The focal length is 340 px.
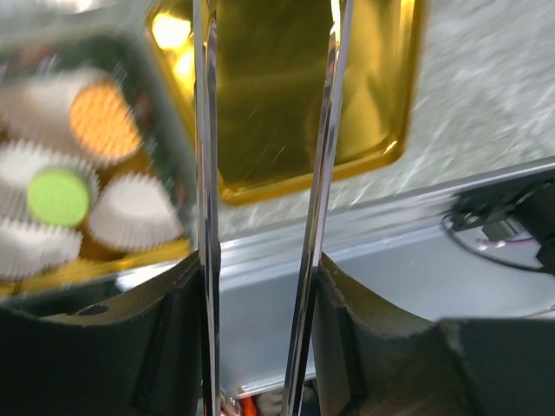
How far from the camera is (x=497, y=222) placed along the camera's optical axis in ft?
1.47

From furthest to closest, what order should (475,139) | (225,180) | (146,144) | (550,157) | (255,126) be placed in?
(550,157), (475,139), (225,180), (255,126), (146,144)

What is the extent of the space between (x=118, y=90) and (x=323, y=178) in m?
0.13

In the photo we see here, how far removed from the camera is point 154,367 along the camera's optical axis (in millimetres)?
74

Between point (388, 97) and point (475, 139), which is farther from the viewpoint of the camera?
point (475, 139)

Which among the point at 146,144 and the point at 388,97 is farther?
the point at 388,97

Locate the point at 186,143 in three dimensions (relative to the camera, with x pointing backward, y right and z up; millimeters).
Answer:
(-270, -72, 53)

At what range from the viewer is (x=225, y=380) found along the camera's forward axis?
678mm

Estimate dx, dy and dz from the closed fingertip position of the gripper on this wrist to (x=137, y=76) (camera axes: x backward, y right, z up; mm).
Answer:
(-63, -82, 102)

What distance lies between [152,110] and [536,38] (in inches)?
11.92

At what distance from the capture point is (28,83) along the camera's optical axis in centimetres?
16.8

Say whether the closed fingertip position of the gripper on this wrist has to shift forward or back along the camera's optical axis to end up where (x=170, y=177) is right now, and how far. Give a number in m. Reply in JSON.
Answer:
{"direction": "forward", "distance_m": 0.096}

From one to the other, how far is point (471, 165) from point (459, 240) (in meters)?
0.15

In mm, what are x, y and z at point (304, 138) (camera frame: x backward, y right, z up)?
(-291, 24, 62)

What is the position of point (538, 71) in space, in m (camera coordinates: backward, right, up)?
(-0.292, 0.228, 0.121)

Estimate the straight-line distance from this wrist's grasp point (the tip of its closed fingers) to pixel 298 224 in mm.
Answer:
226

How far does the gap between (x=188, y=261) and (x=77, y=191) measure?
0.18 meters

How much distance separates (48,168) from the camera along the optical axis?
9.35 inches

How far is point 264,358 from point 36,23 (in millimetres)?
600

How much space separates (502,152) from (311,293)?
0.35 meters

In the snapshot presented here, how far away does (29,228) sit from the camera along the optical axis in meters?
0.26

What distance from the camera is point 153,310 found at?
0.07 m

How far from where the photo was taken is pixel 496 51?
26.9 centimetres

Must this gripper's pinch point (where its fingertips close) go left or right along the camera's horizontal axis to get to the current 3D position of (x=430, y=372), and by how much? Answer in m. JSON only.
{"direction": "right", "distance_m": 0.024}

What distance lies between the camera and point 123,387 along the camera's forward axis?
62mm

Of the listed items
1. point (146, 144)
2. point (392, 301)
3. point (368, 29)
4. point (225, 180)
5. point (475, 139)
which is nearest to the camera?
point (146, 144)

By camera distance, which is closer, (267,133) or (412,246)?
(267,133)
